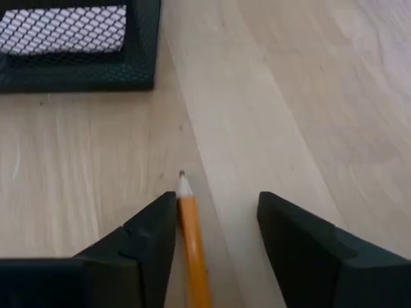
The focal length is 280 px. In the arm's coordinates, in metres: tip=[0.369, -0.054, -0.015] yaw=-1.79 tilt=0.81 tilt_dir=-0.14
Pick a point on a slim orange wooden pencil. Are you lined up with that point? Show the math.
Slim orange wooden pencil: pixel (191, 231)
Going straight down, the gripper lands at: (217, 201)
Error right in the picture ~ -0.009 m
Error up in the picture ~ -0.013 m
Picture right, in the arm's axes = (cos(yaw), sin(yaw)) = (cos(-1.79), sin(-1.79)) = (-0.217, -0.976)
Picture up, in the arm's axes = (-sin(yaw), cos(yaw)) = (0.976, -0.217)
Move = error right * picture right + error up * picture up = -0.009 * (-0.217, -0.976) + (-0.013) * (0.976, -0.217) = (-0.011, 0.012) m
New position = tip + move = (0.369, -0.054) + (-0.011, 0.012) = (0.358, -0.042) m
Distance to move = sqrt((-0.011)**2 + 0.012**2) = 0.016 m
Lined up (within 0.02 m)? 0.016 < 0.02, so yes
